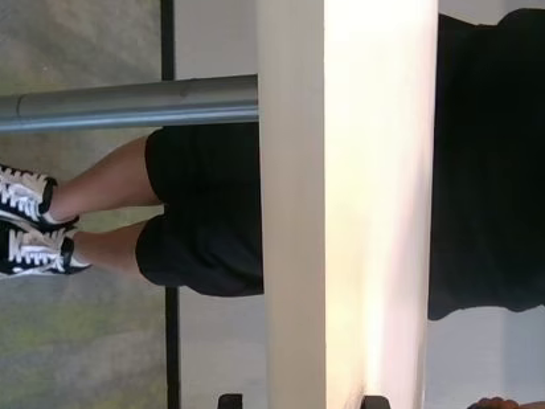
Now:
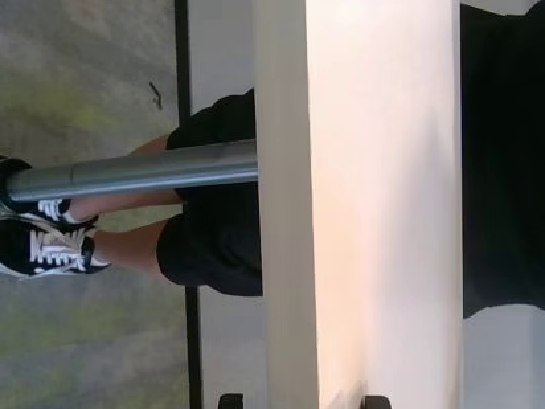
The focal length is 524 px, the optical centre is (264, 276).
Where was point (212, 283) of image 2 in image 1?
[191, 284]
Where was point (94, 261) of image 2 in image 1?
[74, 262]
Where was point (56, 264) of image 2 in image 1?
[34, 263]
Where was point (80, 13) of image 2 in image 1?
[65, 15]
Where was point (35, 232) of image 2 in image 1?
[14, 231]
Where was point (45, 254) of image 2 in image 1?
[24, 254]
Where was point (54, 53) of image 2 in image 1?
[38, 53]
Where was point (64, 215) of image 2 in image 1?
[44, 215]
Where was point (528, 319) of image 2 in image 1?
[500, 327]
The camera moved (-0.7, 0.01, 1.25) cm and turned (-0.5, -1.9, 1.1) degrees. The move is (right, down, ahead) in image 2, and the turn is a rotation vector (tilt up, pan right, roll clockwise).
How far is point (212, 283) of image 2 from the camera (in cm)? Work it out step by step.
Match in image 1: (191, 284)
Lens distortion: small
Corrected for the turn = (191, 284) rotated by (0.5, 1.9, -1.1) degrees = (209, 281)
Parallax in x = 209 - 212 = -3 px, too small to triangulate
Estimated depth ~ 80.0 cm
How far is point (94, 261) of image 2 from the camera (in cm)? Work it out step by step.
Match in image 1: (74, 262)
Lens distortion: small
Corrected for the turn = (74, 262) rotated by (0.5, 1.9, -1.1) degrees = (93, 261)
Parallax in x = 93 - 94 = -1 px, too small to triangulate
Estimated depth ~ 101.2 cm
